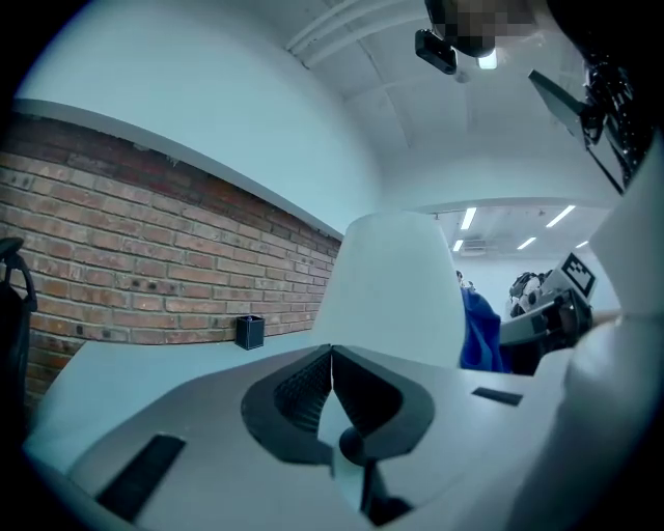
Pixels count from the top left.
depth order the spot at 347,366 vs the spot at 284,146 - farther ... The spot at 284,146
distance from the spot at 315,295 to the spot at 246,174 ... 80.3 centimeters
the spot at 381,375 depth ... 6.6 centimeters
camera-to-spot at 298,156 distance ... 75.3 centimeters
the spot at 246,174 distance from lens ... 52.3 centimeters
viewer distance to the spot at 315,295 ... 105.1 centimeters
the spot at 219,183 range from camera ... 54.7 centimeters
